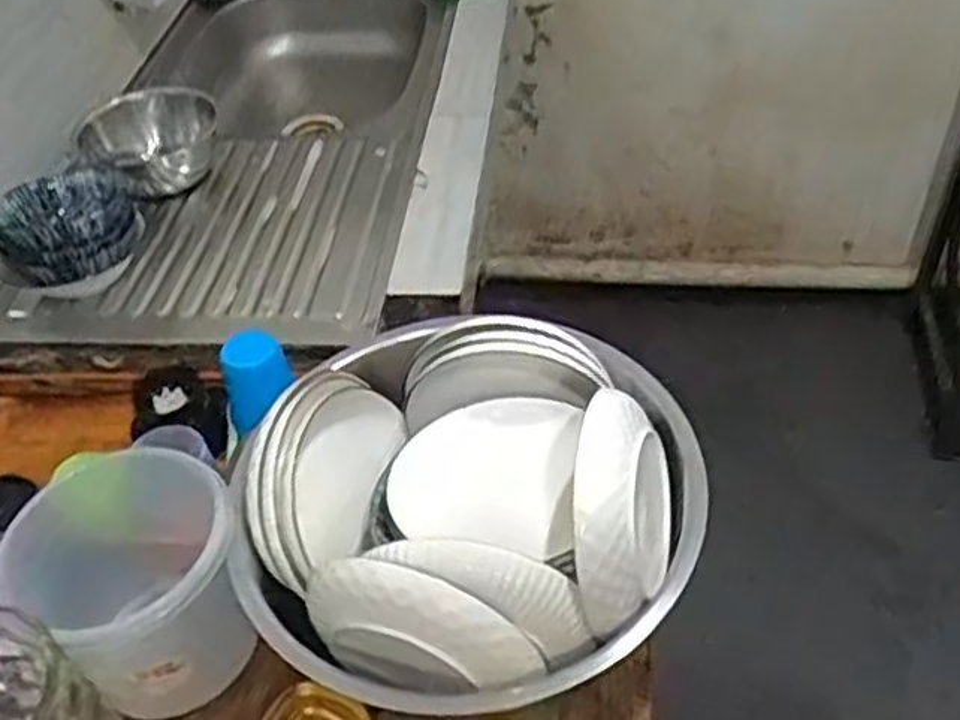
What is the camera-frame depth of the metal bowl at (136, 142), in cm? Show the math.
Edge pixels: (72, 140), (215, 140)
Real size across the line of sight: about 18.6 cm
Size in the image = 215 - 72 = 143 px
Focal length: about 930 px
Depth = focal length * real size / size in the image = 930 * 18.6 / 143 = 121.0 cm
